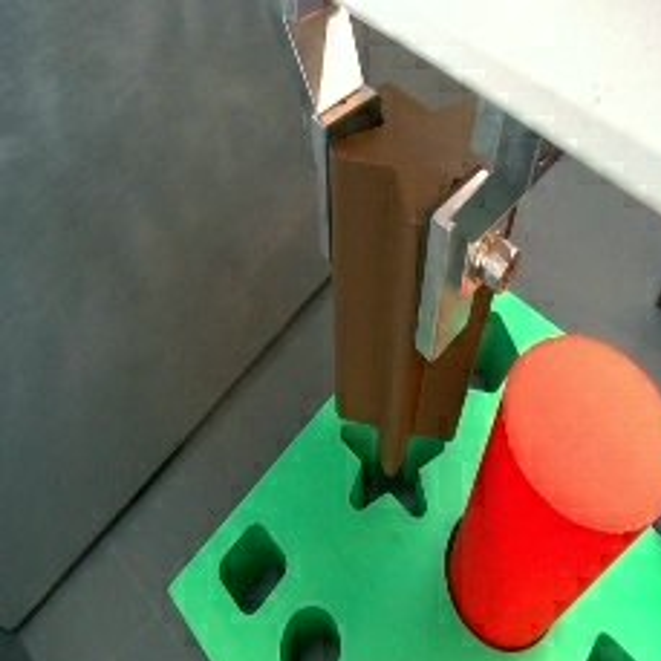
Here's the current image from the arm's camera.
| longest side of the red cylinder seen at (581, 457) | 107 mm. |
| gripper opening for the red cylinder seen at (581, 457) | 48 mm. |
